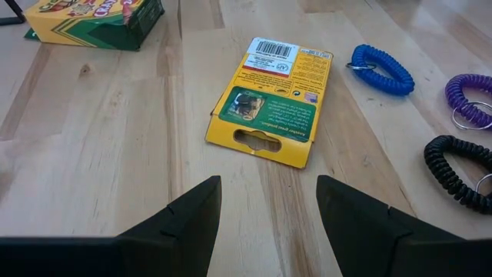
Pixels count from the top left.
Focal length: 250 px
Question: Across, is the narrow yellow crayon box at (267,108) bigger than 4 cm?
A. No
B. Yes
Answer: B

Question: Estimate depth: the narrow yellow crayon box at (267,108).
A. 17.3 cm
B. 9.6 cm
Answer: A

